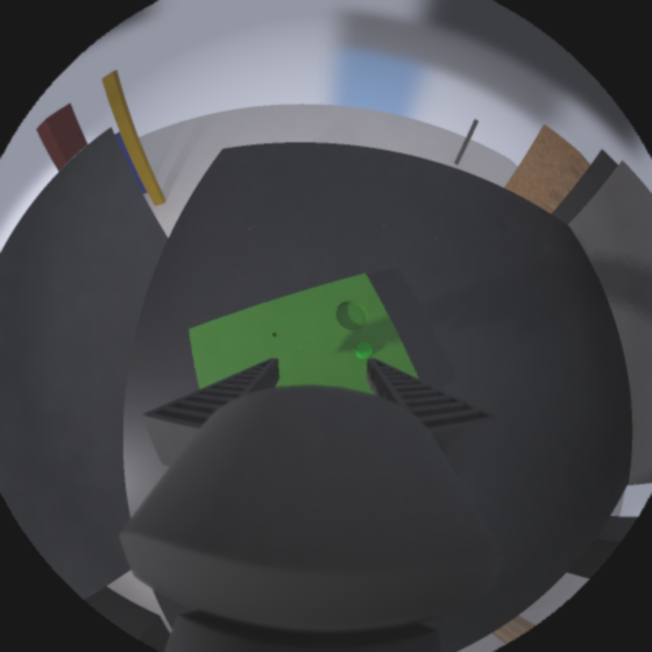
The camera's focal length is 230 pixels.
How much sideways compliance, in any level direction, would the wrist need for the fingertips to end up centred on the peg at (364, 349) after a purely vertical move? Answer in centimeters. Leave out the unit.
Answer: 4
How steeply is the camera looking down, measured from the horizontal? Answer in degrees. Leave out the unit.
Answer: 67
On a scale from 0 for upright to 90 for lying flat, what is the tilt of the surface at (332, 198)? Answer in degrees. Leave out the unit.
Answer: 90
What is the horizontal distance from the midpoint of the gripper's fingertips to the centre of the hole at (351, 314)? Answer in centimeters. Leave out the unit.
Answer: 6
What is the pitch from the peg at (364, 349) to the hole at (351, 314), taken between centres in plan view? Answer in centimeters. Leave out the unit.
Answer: 4
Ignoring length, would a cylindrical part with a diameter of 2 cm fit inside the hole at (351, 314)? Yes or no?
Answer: Yes.
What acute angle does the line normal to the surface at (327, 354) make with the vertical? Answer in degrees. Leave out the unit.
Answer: 0
